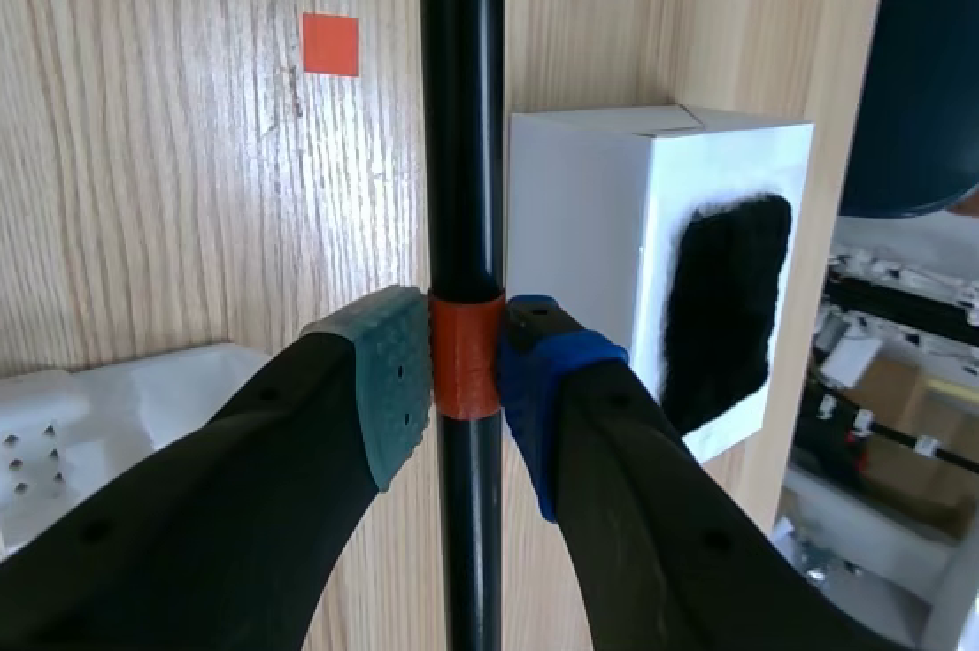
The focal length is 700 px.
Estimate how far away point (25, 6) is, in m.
0.174
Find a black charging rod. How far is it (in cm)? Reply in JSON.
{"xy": [462, 89], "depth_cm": 9.4}
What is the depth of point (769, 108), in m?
0.406
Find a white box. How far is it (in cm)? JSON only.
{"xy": [643, 230], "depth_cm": 24.2}
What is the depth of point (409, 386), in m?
0.109
